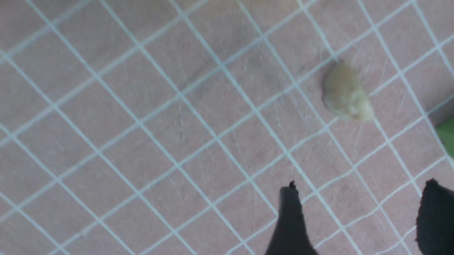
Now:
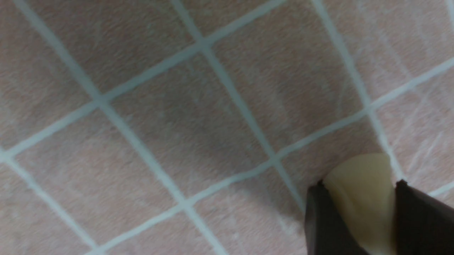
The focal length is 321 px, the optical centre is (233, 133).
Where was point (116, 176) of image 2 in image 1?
[226, 99]
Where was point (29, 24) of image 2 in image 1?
[192, 34]
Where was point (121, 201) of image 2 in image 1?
[229, 111]
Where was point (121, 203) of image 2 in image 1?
[229, 112]
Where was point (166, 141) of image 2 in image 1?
[248, 80]
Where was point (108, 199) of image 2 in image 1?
[223, 111]
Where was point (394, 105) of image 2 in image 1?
[348, 53]
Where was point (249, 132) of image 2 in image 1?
[284, 73]
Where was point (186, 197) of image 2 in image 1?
[257, 107]
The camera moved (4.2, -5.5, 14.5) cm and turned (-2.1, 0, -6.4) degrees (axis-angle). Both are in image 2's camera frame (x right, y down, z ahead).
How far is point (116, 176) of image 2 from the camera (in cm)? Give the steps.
Match in image 1: (226, 99)
Lens distortion: small
Without the rotation = (226, 99) rotated by (2.1, 0, 6.4) degrees = (230, 87)
Disparity in x = 230 - 116 = 114 px
Pixels from centre = 230 - 233 = -3 px
Depth = (focal length * move right - pixels from centre * move ahead) / disparity = (321 * 4.2 - (-3) * 14.5) / 114 = (1348.2 - (-43.5)) / 114 = 1391.7 / 114 = 12.2 cm
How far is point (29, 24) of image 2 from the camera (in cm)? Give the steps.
Match in image 1: (192, 34)
Lens distortion: small
Without the rotation = (192, 34) rotated by (2.1, 0, 6.4) degrees = (204, 17)
Disparity in x = 204 - 29 = 175 px
Pixels from centre = 204 - 233 = -29 px
Depth = (focal length * move right - pixels from centre * move ahead) / disparity = (321 * 4.2 - (-29) * 14.5) / 175 = (1348.2 - (-420.5)) / 175 = 1768.7 / 175 = 10.1 cm
